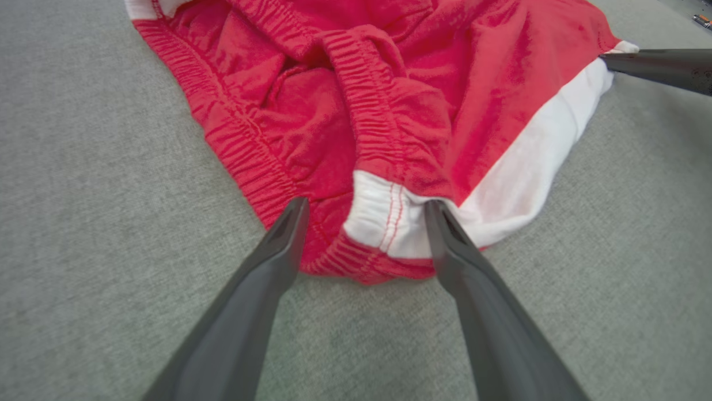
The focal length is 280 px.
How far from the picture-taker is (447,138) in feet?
0.342

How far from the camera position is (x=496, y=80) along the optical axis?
0.139 meters

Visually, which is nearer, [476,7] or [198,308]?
[198,308]

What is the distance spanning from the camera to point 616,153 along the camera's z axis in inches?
6.16

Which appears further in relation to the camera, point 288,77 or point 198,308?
point 288,77

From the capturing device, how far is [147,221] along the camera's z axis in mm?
101

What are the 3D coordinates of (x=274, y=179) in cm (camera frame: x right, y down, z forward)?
(-3.1, -0.8, 10.9)

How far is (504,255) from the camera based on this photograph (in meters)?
0.117

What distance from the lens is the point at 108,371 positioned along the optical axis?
8.1cm

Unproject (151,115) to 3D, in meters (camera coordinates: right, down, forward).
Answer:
(-0.091, -0.038, 0.122)

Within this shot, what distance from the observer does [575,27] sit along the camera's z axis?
0.192 m

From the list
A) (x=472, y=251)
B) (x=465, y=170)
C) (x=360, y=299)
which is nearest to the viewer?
(x=472, y=251)

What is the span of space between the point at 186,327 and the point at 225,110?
82 millimetres

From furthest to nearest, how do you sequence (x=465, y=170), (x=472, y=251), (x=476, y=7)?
1. (x=476, y=7)
2. (x=465, y=170)
3. (x=472, y=251)

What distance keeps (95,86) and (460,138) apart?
0.564 ft

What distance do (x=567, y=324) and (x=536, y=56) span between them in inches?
5.23

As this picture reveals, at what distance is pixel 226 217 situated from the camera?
0.346 ft

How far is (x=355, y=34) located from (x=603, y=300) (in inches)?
5.98

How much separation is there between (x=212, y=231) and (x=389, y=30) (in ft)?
0.408

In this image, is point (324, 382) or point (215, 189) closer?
point (324, 382)

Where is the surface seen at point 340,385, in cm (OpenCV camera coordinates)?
(-0.5, 5.8, 8.9)

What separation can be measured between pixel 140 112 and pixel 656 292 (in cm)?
24.7

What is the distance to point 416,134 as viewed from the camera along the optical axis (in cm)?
9.9
